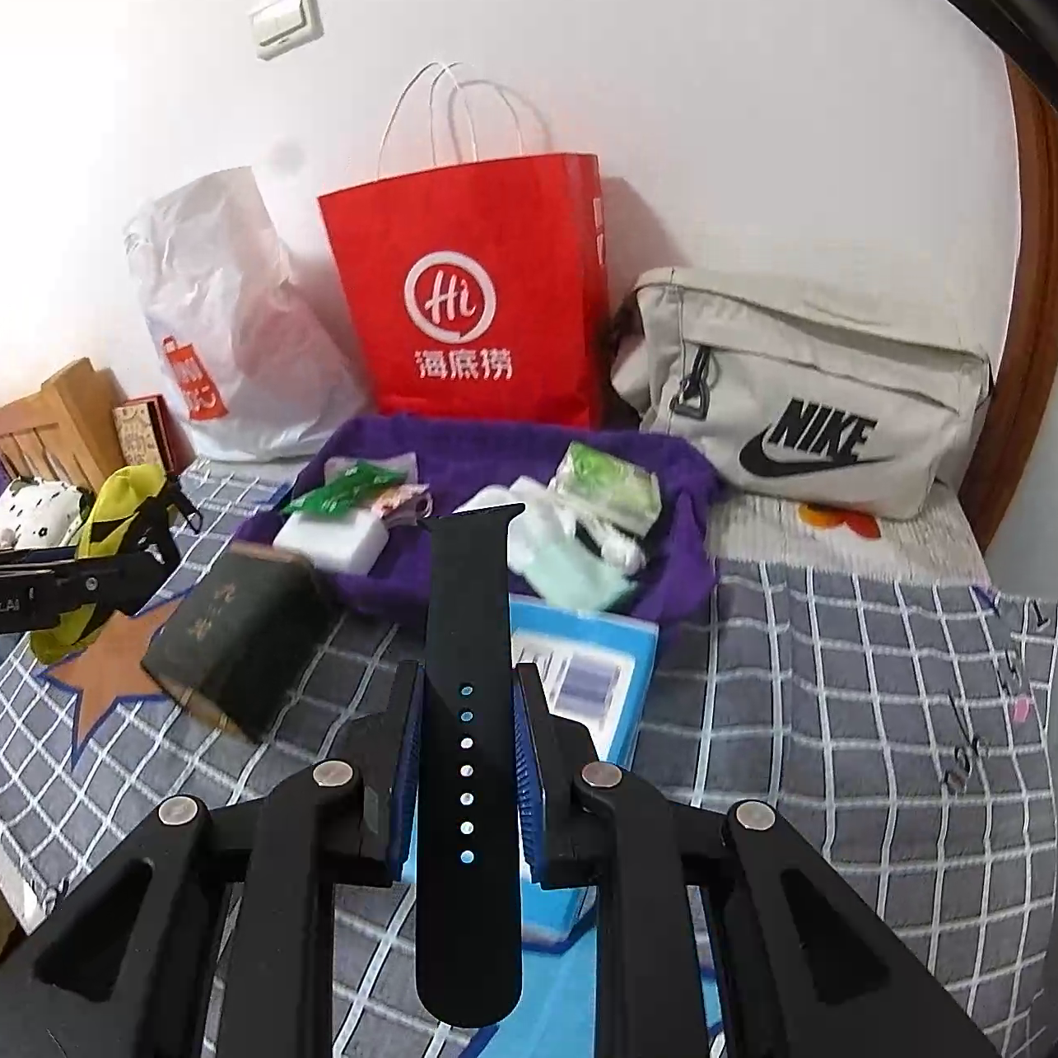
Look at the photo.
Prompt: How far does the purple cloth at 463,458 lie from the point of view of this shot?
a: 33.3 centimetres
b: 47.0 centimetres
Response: b: 47.0 centimetres

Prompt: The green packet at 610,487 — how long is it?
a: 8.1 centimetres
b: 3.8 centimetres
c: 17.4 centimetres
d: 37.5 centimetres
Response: a: 8.1 centimetres

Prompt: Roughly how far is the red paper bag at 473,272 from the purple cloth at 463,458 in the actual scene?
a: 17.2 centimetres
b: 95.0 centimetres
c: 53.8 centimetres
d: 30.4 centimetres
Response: a: 17.2 centimetres

